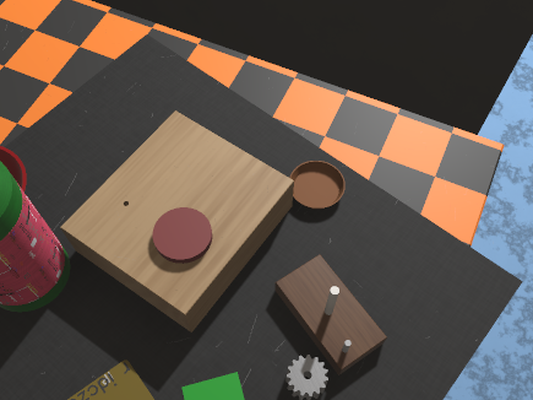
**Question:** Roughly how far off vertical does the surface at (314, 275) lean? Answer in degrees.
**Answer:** 90°

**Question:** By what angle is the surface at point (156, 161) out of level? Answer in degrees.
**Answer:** 0°

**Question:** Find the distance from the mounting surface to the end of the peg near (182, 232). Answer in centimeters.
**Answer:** 0.7 cm

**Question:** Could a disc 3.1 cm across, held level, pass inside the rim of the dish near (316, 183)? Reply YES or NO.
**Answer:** YES

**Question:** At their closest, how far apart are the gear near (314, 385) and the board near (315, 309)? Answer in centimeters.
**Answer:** 0.8 cm

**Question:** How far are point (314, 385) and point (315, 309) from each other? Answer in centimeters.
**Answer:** 6.0 cm

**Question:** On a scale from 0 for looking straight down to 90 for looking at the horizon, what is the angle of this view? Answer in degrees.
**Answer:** 31°

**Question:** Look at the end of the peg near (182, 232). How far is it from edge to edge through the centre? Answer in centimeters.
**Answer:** 4.5 cm

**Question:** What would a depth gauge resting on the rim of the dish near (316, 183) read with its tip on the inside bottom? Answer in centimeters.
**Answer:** 0.7 cm

